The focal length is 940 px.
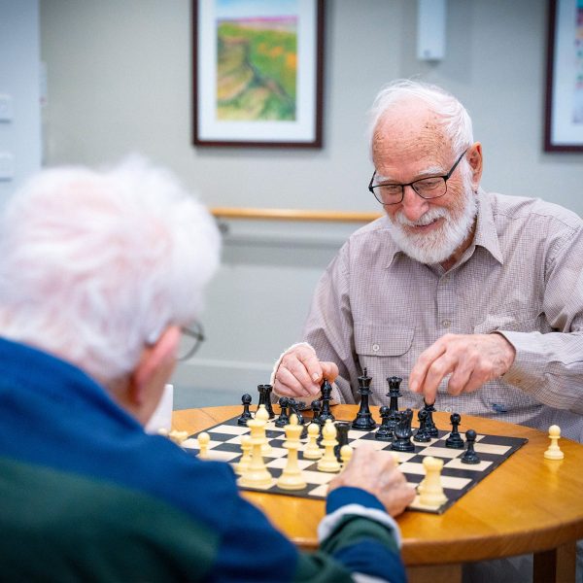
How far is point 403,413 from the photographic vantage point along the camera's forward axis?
2180 mm

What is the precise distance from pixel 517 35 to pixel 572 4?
1.08 ft

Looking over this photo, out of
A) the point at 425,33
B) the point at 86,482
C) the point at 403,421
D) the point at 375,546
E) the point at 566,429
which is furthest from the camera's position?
the point at 425,33

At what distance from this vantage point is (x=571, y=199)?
5324 millimetres

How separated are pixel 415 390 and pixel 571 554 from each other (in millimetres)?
493

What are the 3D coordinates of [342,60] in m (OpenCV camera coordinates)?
(0.30, -1.38, 5.61)

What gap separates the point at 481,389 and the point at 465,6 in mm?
3295

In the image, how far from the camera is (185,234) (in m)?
1.24

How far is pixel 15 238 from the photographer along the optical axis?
1.19m

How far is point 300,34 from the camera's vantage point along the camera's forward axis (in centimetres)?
566

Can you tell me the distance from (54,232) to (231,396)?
15.7ft

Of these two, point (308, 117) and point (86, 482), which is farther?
point (308, 117)

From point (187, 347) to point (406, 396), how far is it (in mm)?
3551

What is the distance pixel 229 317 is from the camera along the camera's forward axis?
19.9ft

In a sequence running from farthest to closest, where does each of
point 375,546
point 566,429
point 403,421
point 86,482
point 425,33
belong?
point 425,33 > point 566,429 > point 403,421 > point 375,546 > point 86,482

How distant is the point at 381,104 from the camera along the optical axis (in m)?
2.83

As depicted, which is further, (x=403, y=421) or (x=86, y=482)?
(x=403, y=421)

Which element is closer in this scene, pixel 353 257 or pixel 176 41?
pixel 353 257

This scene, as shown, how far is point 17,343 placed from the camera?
1.15 metres

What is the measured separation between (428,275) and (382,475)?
1240 millimetres

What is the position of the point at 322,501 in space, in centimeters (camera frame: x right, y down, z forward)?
(6, 39, 176)

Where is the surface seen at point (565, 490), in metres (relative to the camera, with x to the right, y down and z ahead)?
(0.55, 0.40, 1.90)

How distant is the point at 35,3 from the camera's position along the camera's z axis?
5145 millimetres
